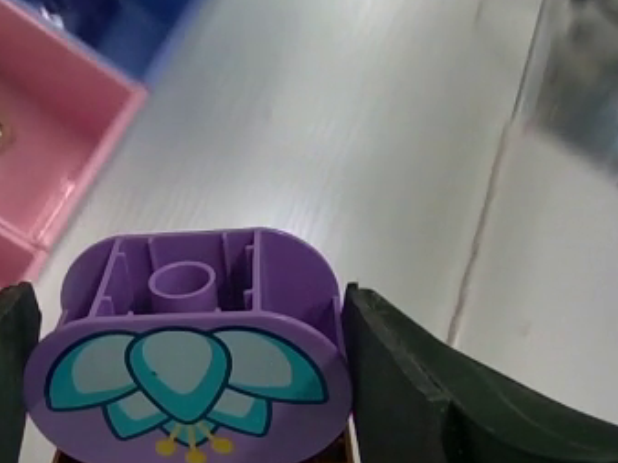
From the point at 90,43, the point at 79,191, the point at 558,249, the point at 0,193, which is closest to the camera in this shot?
the point at 79,191

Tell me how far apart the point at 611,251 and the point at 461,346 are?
0.134m

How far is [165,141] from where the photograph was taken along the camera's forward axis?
349mm

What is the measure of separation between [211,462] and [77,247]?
202 mm

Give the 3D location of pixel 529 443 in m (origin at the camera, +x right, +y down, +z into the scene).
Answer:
(0.021, 0.020, 0.071)

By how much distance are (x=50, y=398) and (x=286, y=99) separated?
0.913 ft

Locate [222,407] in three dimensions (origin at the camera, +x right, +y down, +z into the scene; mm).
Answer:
(-16, 33, 134)

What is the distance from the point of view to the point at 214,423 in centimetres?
13.5

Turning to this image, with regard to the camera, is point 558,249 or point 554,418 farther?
point 558,249

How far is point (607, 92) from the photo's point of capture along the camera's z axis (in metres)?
0.498

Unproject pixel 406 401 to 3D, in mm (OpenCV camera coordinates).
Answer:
(13, 23, 100)

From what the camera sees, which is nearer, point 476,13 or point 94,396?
point 94,396

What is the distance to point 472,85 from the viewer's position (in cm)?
45.1

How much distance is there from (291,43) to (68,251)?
170 mm

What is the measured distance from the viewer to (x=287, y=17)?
396 mm

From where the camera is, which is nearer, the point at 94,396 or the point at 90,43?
the point at 94,396

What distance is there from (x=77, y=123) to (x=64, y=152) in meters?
0.015

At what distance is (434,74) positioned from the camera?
43.8 cm

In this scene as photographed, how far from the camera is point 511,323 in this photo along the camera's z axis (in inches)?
16.72

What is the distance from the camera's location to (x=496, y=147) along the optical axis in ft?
1.477

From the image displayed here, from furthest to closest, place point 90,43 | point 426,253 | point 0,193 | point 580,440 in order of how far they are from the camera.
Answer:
point 426,253, point 90,43, point 0,193, point 580,440

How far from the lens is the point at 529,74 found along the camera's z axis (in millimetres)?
474
